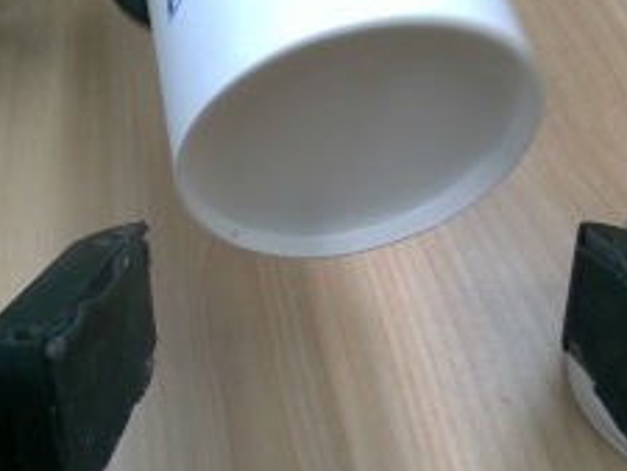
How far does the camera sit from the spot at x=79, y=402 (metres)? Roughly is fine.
0.07 metres.

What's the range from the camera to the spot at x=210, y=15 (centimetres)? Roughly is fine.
8 centimetres.

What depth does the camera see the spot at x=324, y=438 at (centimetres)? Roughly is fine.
20 centimetres.

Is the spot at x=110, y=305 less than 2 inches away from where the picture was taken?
No.

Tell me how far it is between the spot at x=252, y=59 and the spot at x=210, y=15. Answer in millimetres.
12 millimetres.

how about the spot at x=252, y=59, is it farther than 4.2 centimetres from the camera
Yes.

